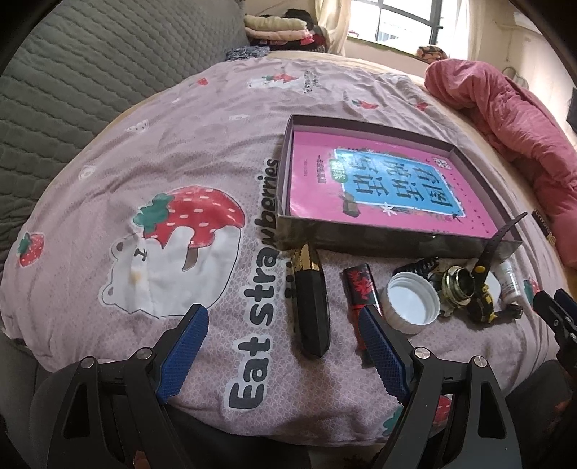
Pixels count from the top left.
From the viewpoint of this photo, the strawberry-print sheet @ (162, 180) is 23.9 centimetres away.
The depth at the red lighter @ (361, 292) is 16.2 centimetres.
The small metal jar @ (458, 285) sits 13.6 centimetres from the camera.
The white cap @ (411, 303) sits 15.7 centimetres from the camera.
